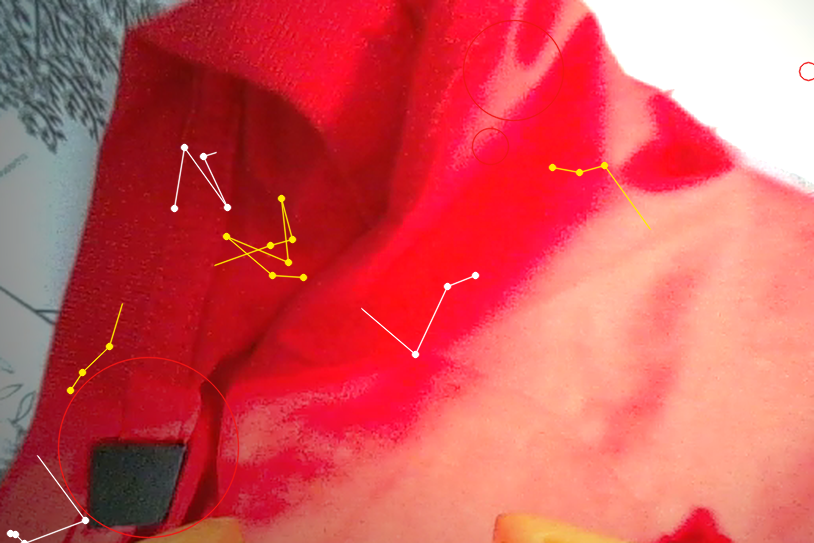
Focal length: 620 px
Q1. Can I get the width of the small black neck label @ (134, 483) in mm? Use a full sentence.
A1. The real-world width of the small black neck label @ (134, 483) is close to 16 millimeters.

